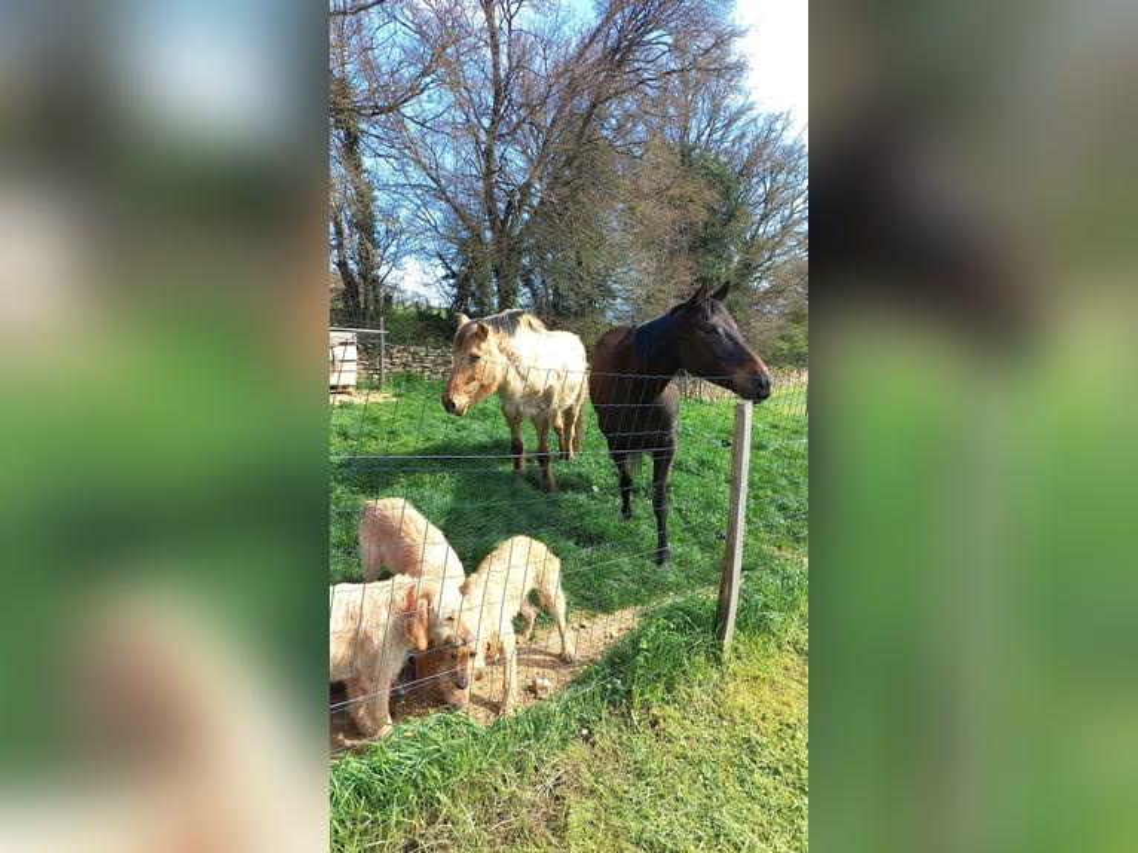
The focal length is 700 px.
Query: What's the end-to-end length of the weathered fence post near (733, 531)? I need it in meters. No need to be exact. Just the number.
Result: 1.2
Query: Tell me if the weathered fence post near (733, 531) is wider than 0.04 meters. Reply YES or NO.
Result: YES
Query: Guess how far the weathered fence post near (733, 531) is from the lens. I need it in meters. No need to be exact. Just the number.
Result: 3.4
